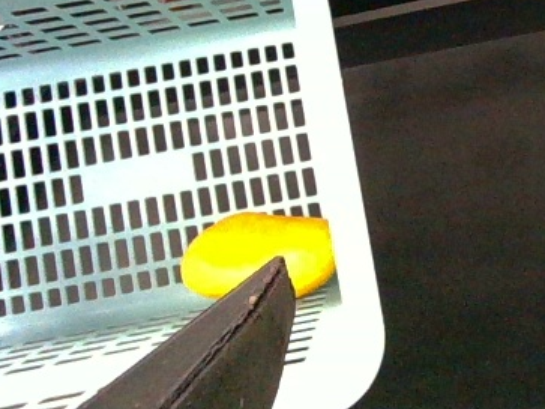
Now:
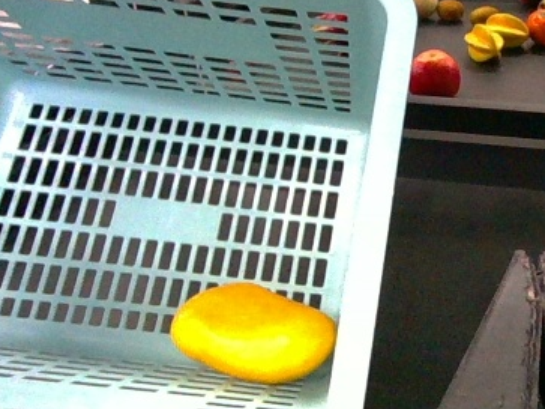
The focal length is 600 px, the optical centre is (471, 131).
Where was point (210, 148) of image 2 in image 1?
[154, 92]
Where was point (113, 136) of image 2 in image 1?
[48, 110]
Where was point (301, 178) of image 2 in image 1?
[258, 95]
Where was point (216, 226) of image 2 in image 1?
[191, 168]
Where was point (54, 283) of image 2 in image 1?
[53, 269]
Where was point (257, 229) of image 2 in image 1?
[232, 158]
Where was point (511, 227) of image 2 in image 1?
[494, 80]
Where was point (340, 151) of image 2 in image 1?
[288, 55]
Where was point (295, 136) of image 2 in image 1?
[236, 54]
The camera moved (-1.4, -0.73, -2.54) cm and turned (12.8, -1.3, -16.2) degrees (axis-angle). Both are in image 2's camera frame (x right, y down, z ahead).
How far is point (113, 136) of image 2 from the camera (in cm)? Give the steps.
Same point in image 1: (48, 110)
Lens distortion: too large to triangulate
Depth ≈ 51.5 cm
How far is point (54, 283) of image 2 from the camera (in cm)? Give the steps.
Same point in image 1: (53, 269)
Lens distortion: too large to triangulate
Depth ≈ 48.8 cm
